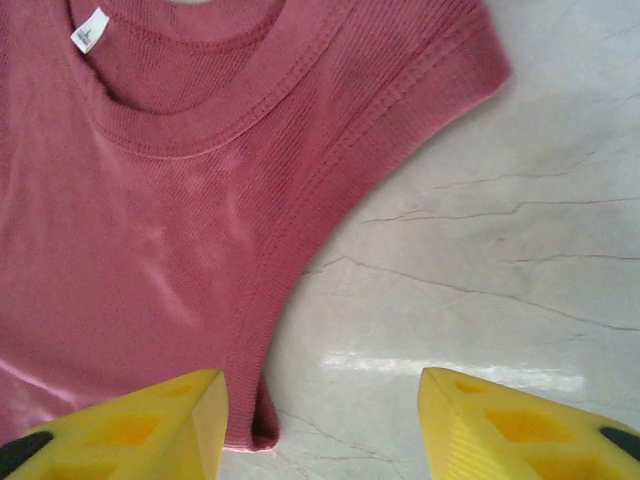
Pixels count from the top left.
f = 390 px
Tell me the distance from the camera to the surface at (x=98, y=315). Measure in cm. approximately 23.5 centimeters
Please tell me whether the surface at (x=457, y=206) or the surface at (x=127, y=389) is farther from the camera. the surface at (x=127, y=389)
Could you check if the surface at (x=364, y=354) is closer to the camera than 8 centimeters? no
